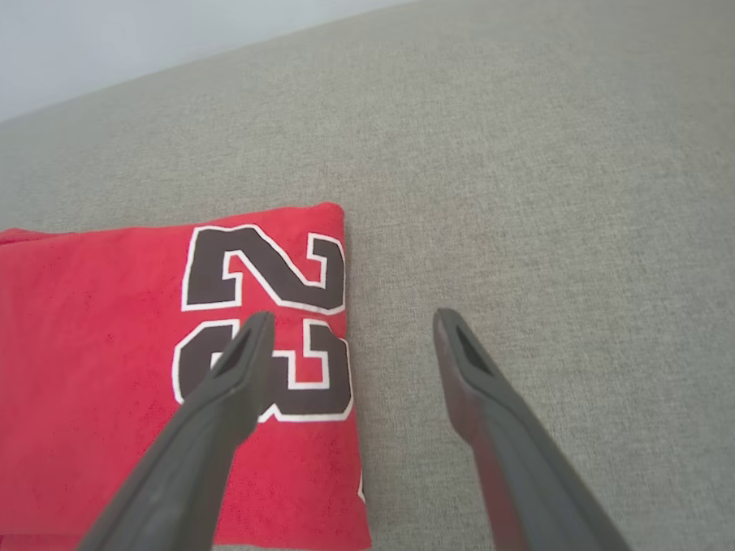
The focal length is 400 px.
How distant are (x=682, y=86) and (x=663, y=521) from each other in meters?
0.237

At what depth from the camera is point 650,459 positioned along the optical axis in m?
0.152

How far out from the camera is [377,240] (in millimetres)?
221

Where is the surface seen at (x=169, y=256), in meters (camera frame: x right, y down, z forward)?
(-0.095, -0.009, 0.193)

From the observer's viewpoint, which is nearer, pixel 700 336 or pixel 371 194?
pixel 700 336

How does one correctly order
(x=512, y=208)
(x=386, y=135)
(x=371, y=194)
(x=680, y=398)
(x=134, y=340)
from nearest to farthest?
(x=680, y=398) → (x=134, y=340) → (x=512, y=208) → (x=371, y=194) → (x=386, y=135)

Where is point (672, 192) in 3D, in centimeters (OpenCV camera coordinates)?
(15.4, -4.2, 20.2)

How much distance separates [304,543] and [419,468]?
56 mm

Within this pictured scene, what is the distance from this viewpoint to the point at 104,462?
0.559 feet

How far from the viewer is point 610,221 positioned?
0.656 feet

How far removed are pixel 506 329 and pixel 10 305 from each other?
0.828ft

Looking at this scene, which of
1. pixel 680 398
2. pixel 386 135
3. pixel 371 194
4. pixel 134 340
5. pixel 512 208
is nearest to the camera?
pixel 680 398

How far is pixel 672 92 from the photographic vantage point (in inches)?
9.29

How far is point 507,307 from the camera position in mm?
190

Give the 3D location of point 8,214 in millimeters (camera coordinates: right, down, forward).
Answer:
(-279, -48, 307)

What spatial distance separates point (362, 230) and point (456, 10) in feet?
0.732

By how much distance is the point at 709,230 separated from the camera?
188 mm

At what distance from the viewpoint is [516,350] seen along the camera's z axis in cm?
18.0

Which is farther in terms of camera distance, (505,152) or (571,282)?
(505,152)

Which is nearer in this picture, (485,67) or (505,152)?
(505,152)

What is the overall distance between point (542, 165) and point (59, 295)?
261 millimetres

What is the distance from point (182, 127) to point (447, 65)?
0.204 metres

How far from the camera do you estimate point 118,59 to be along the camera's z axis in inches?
21.74
